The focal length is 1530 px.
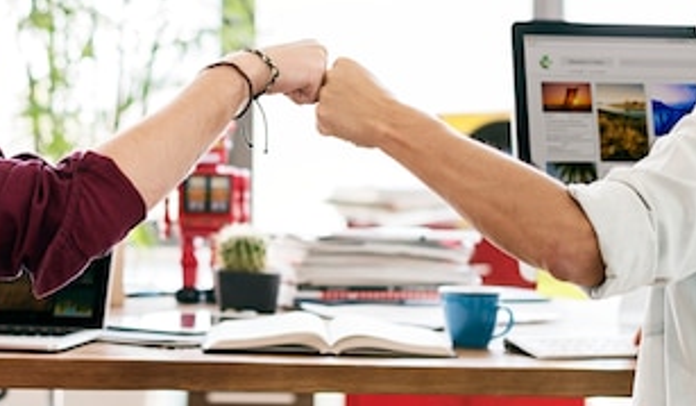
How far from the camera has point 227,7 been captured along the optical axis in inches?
178

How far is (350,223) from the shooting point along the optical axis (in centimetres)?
383

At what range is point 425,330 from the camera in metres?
2.27

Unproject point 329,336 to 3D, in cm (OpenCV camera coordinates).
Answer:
(-2, 18, 205)

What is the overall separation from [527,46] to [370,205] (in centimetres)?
119

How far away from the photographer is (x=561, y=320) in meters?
2.58

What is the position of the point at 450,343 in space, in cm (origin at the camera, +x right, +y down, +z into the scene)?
(14, 19, 211)

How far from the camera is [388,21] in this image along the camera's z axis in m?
4.74

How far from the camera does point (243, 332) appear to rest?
207 centimetres

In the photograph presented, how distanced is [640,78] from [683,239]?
1213 millimetres

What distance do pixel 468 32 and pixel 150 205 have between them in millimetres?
3287

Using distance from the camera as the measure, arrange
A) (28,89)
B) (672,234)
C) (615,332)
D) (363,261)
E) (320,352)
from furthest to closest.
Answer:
(28,89), (363,261), (615,332), (320,352), (672,234)

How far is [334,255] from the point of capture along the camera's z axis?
286 cm

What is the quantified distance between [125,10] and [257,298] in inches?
82.8

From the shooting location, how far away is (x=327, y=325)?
2197 mm

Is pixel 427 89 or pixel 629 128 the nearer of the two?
pixel 629 128

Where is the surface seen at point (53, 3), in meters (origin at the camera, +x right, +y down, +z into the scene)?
(-0.86, -0.58, 4.44)

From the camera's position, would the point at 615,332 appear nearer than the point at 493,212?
No

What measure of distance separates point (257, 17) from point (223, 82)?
301 cm

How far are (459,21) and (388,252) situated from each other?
2030 millimetres

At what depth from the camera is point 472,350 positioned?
2135mm

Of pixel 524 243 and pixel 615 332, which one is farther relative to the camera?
pixel 615 332

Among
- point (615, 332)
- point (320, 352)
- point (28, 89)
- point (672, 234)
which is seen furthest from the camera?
point (28, 89)
